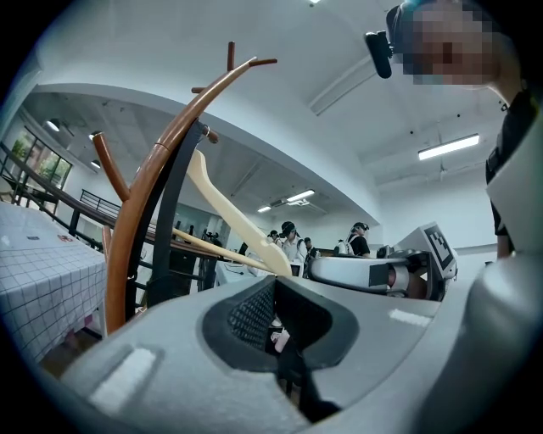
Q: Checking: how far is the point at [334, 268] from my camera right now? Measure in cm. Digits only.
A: 10.0
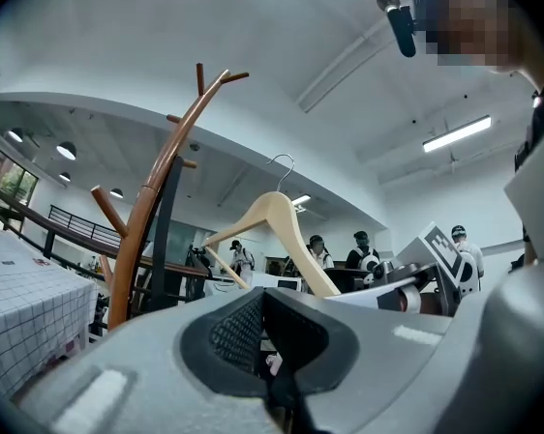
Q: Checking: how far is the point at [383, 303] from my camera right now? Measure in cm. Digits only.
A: 8.9
